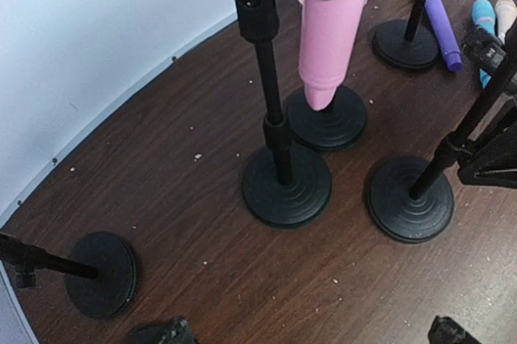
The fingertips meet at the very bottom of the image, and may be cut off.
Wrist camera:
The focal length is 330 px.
### Estimate the camera's range to the pink microphone at (331, 21). Answer in centimeters. Number only.
16.1

### To have my jaws aim straight at the pink microphone at (331, 21), which way in my camera view: up or down?
up

